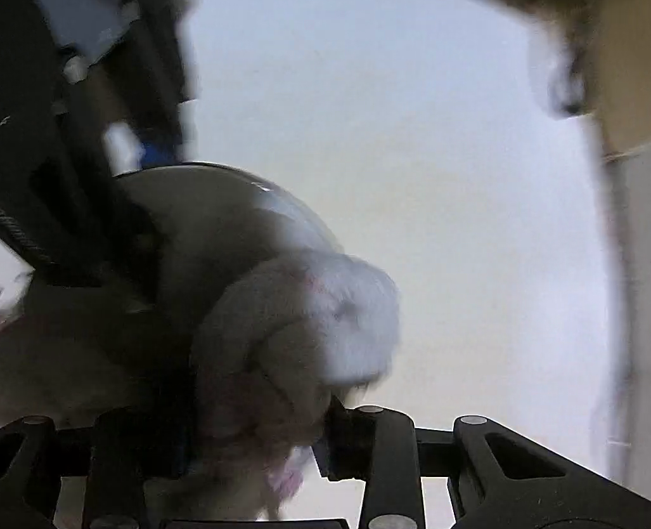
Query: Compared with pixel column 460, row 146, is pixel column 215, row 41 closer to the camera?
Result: yep
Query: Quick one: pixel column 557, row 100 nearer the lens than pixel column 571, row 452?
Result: nope
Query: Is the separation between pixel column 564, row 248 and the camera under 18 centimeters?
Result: nope
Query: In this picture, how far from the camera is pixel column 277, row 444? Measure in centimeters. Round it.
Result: 12
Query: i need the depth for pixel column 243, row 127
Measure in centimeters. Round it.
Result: 23
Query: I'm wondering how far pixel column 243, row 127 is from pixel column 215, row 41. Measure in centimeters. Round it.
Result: 5
